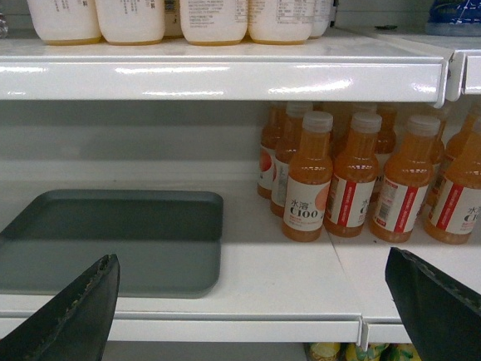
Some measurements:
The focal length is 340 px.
Depth estimate for the tray seen at (174, 261), please. Tell me briefly.
Answer: 478 mm or so.
How far should you strafe to line up with the tray seen at (174, 261)? Tell me briefly.
Answer: Approximately 81 mm to the left.
